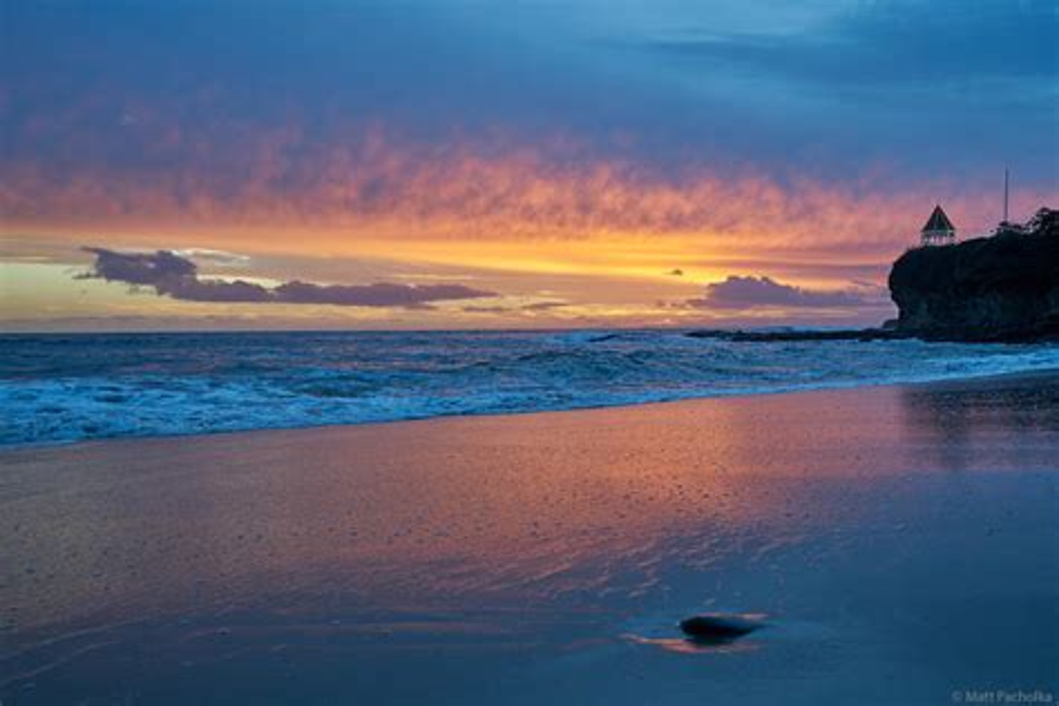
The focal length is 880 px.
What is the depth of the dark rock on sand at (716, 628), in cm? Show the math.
Endpoints: (679, 626), (761, 626)
True size ≈ 39.1 cm
Size in the image = 761 - 679 = 82 px
Distance = focal length * true size / size in the image = 880 * 39.1 / 82 = 419.6 cm
